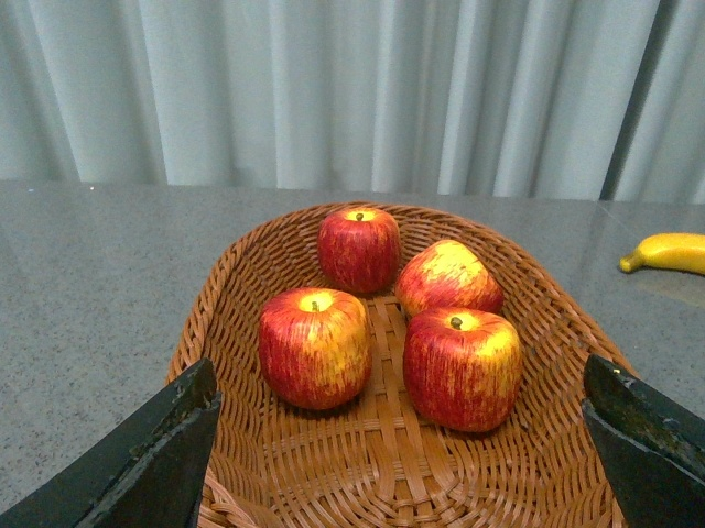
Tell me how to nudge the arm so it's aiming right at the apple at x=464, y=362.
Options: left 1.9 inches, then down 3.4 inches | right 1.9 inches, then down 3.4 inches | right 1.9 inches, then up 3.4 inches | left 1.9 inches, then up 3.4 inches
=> right 1.9 inches, then down 3.4 inches
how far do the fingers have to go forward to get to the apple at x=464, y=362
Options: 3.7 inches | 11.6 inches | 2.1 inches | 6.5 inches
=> 3.7 inches
